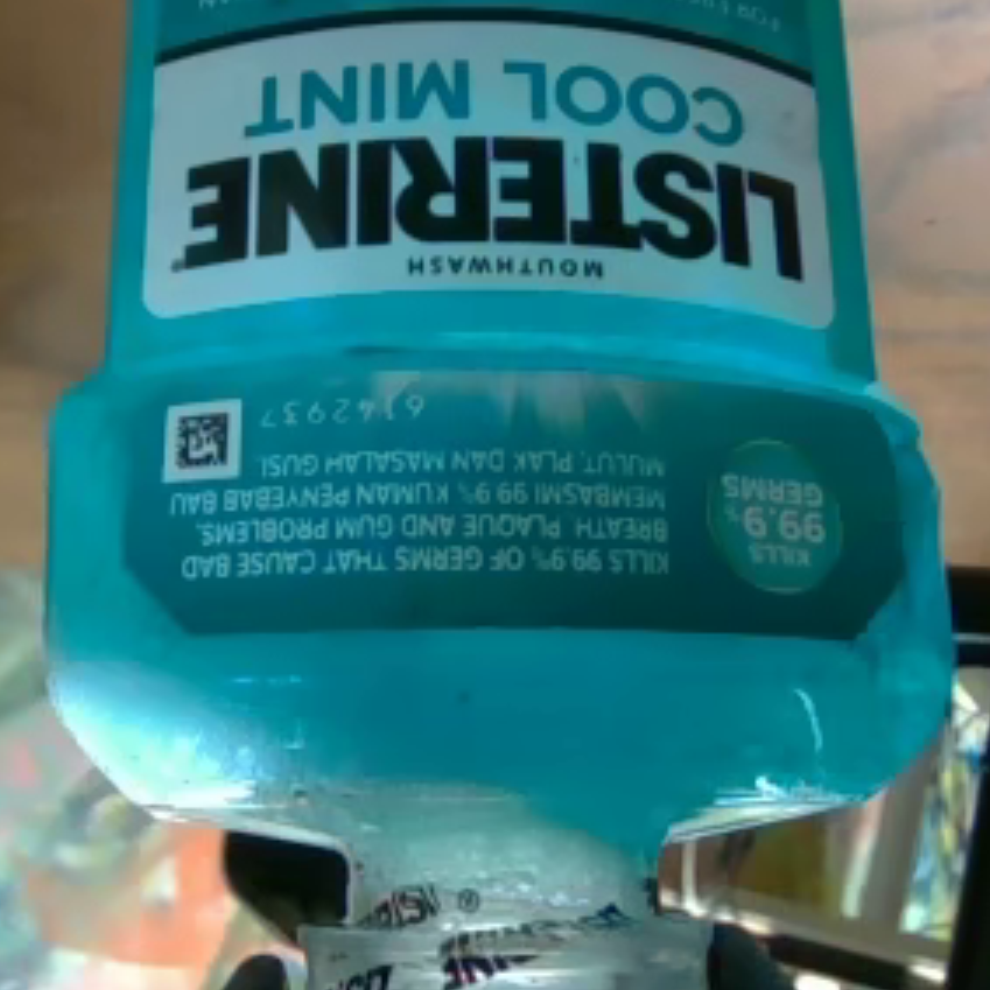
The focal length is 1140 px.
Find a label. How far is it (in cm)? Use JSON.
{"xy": [442, 498], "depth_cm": 7.2}
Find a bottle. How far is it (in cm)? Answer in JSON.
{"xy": [501, 606], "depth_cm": 7.1}
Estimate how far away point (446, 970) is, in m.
0.074
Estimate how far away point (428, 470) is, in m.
0.073
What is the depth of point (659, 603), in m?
0.073
